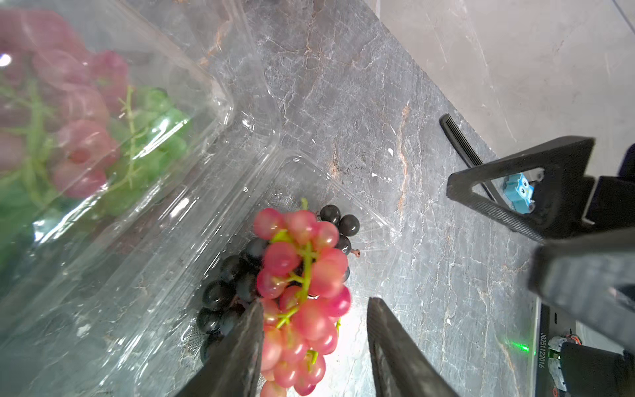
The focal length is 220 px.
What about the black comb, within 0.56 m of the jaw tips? yes
